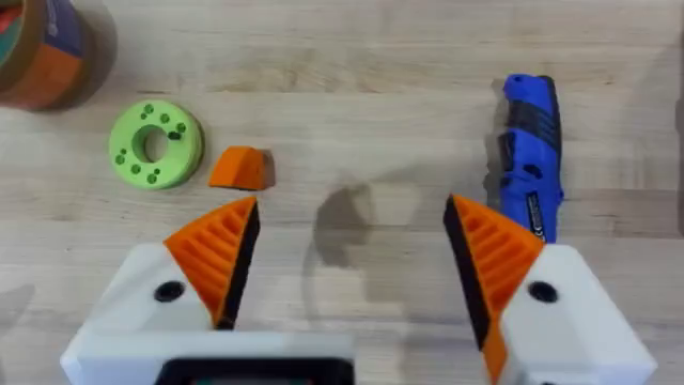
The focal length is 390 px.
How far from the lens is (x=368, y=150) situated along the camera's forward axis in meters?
0.391

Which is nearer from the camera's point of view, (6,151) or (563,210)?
(563,210)

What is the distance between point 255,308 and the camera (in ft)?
1.281

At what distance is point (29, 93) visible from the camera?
14.00 inches

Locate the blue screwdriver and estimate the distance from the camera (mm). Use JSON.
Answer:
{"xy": [529, 160], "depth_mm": 343}

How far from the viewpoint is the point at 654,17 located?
1.251ft

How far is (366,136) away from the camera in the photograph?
1.285 ft

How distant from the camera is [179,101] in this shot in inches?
15.93

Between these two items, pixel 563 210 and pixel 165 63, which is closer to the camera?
pixel 563 210

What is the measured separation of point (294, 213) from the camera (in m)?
0.392

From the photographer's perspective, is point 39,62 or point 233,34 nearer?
point 39,62

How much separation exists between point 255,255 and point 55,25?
273mm

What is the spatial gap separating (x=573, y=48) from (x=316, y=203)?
11.64 inches

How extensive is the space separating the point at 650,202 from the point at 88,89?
576 millimetres

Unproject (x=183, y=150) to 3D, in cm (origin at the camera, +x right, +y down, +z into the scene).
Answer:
(-16.0, -3.6, 38.0)

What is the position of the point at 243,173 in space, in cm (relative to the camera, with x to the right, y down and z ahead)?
(-9.2, -1.2, 34.7)

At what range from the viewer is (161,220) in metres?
0.401

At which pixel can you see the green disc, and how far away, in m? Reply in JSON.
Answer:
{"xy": [155, 143], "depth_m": 0.402}

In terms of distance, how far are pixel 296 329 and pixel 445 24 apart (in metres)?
0.340
